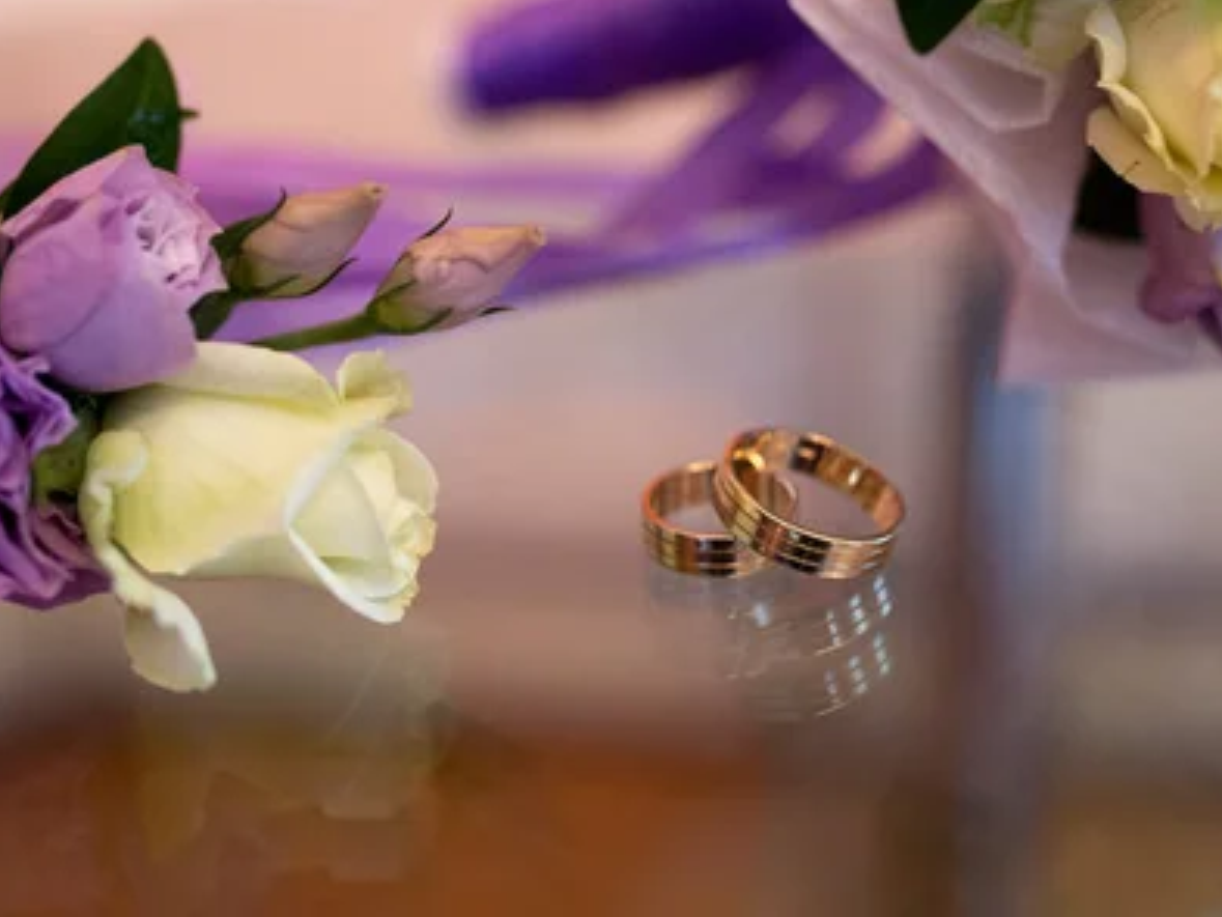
How far away does the white rose seen at 256,492 sit from the point where this was shot (cm)?
Answer:
36.5
What does the pair of gold rings measure lengthwise (cm)?
Answer:
4.0
How far should the jaws open to grab the white rose seen at 256,492 (cm)?
Answer:
4.3
How far away from the viewer does the pair of gold rings sit (cm)?
Answer:
44.9
